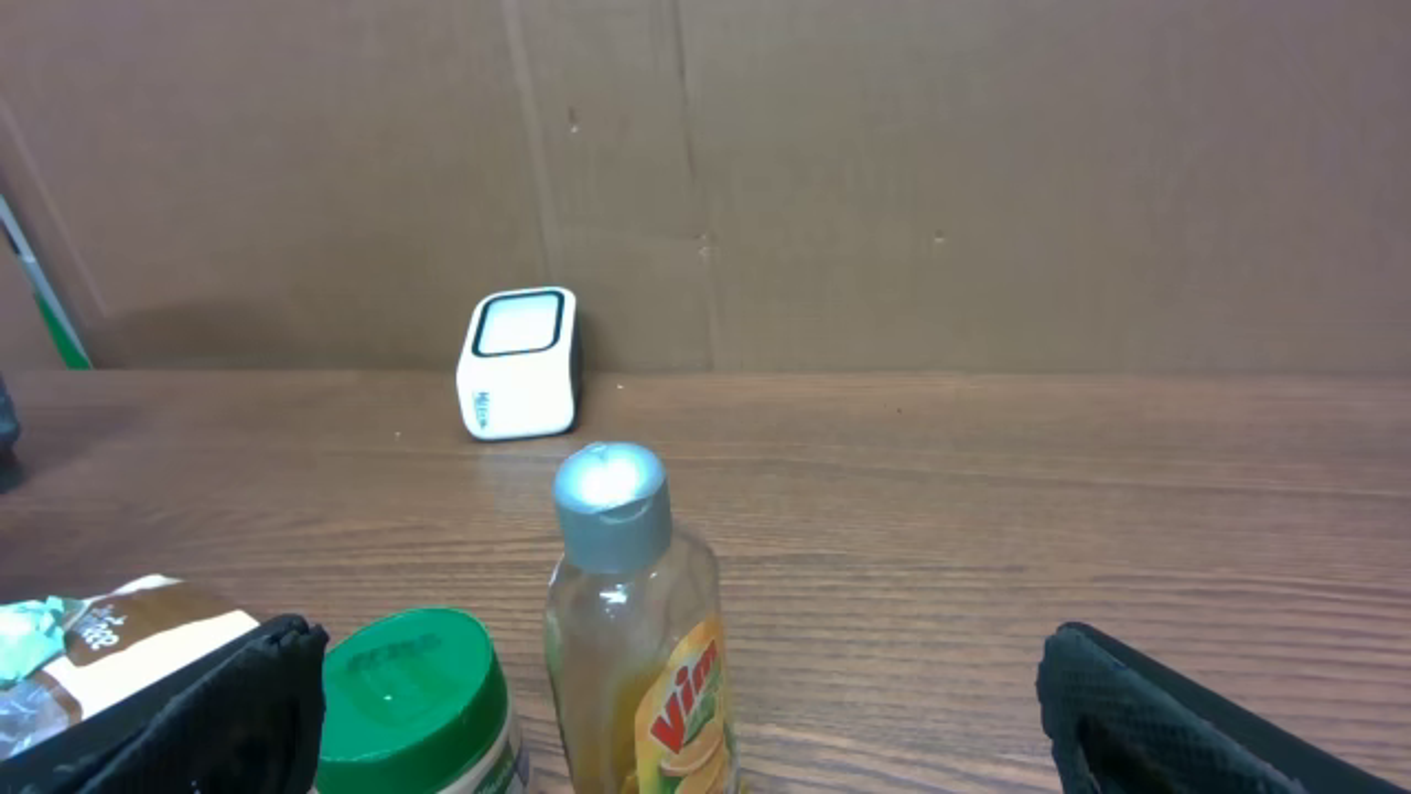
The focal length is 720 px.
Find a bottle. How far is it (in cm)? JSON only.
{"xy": [633, 629], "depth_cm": 19.1}
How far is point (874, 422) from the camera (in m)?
0.537
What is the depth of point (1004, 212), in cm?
54.3
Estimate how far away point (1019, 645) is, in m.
0.330
